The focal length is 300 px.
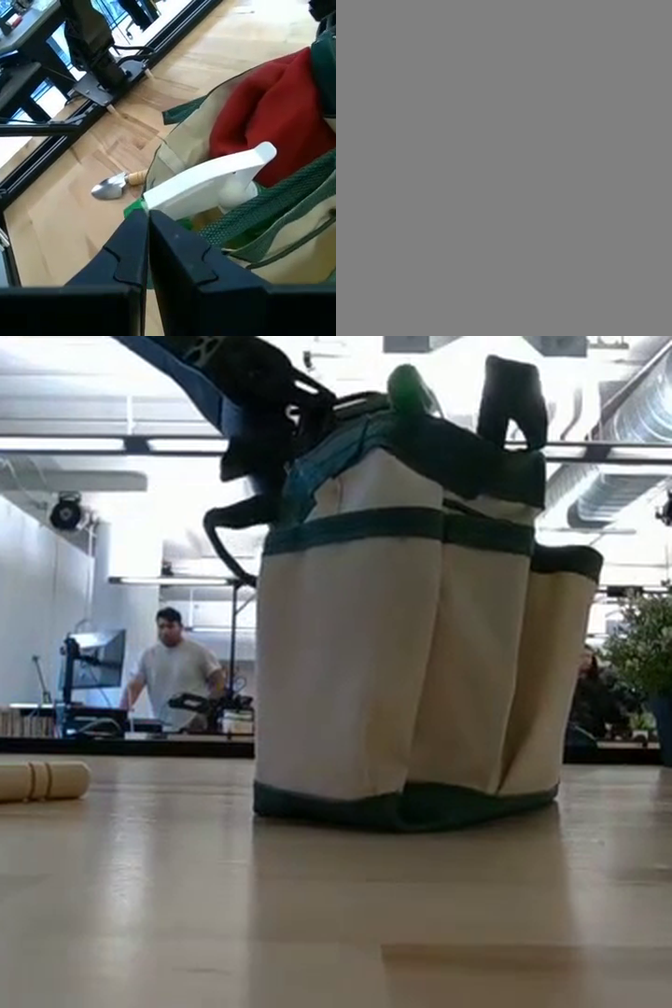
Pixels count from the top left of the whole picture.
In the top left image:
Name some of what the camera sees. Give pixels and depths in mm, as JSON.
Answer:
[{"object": "green-and-white spray bottle", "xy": [206, 188], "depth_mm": 173}]

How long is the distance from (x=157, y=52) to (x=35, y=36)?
19.37 inches

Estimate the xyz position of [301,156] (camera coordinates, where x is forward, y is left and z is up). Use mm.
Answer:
(207, -83, 7)

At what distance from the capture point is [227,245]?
0.18 m

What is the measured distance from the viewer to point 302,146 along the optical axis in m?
0.21

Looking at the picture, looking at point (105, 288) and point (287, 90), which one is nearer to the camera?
point (105, 288)

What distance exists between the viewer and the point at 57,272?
405 millimetres

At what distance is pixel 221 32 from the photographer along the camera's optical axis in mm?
598

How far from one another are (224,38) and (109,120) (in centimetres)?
26.4

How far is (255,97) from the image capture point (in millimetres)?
224

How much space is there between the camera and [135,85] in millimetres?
631

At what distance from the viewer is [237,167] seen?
0.567 ft

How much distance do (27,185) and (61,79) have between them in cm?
52.2

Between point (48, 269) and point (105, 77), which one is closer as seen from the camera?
point (48, 269)

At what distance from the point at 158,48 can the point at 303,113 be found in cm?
51.3

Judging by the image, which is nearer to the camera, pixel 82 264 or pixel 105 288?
pixel 105 288

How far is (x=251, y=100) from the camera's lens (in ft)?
0.74

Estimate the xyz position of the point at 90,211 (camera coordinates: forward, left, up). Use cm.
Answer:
(45.3, 11.8, -6.6)
